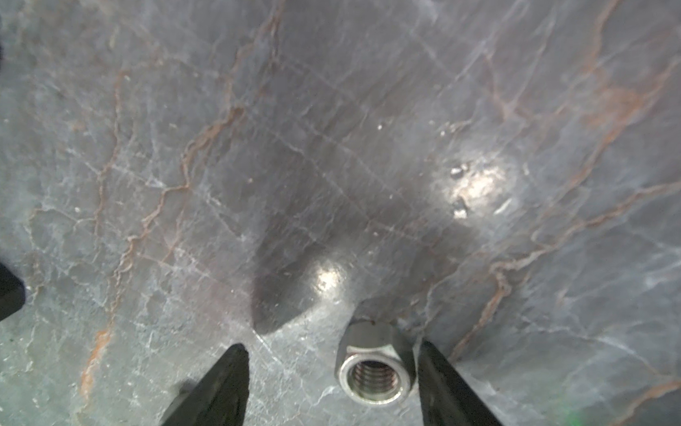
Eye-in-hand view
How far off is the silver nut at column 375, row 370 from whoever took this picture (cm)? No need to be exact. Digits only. 10
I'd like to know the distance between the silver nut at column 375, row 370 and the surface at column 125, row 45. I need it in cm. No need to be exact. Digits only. 12
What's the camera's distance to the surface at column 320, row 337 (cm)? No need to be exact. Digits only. 10
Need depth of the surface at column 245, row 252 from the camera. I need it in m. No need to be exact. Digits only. 0.09
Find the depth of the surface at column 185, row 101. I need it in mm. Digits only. 76
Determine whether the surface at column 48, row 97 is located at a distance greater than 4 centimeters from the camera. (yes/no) yes
